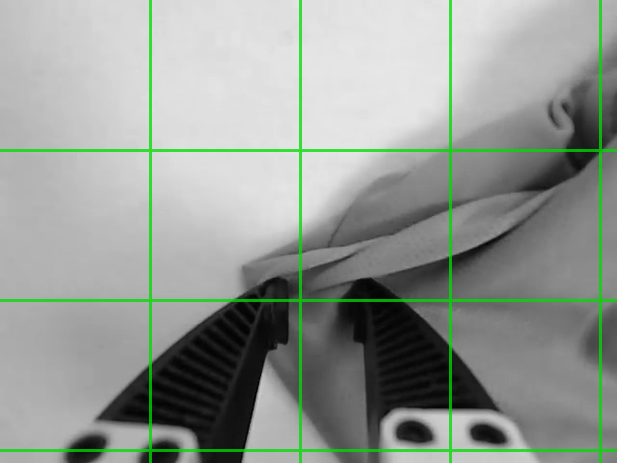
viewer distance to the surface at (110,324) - 133 mm.
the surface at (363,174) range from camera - 123 mm.
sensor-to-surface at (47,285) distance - 131 mm.
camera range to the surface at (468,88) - 117 mm.
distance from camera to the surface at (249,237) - 128 mm.
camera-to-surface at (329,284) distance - 128 mm.
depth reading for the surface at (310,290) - 130 mm.
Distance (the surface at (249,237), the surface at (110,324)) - 51 mm.
